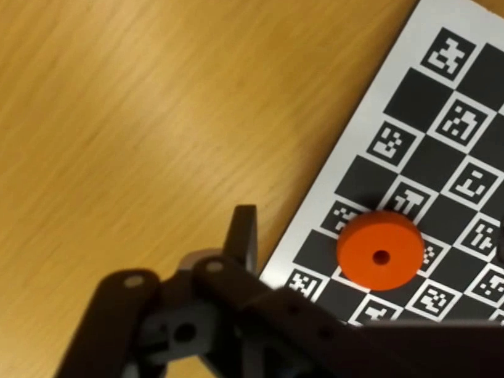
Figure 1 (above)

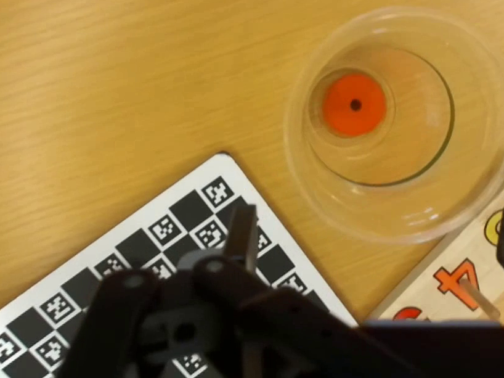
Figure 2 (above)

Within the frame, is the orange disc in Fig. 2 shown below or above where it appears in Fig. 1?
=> above
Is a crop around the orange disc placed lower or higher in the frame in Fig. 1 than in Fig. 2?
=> lower
